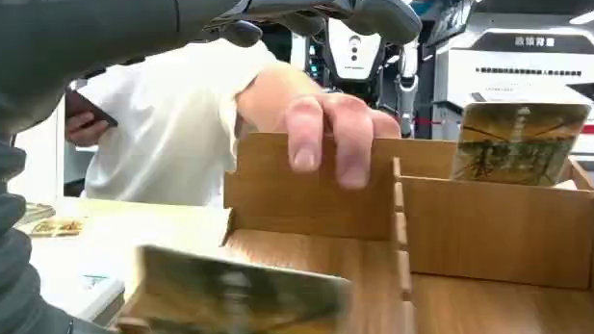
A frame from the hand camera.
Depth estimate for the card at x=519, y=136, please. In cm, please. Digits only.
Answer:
19.6
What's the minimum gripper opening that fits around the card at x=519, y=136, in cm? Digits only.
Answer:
5.5
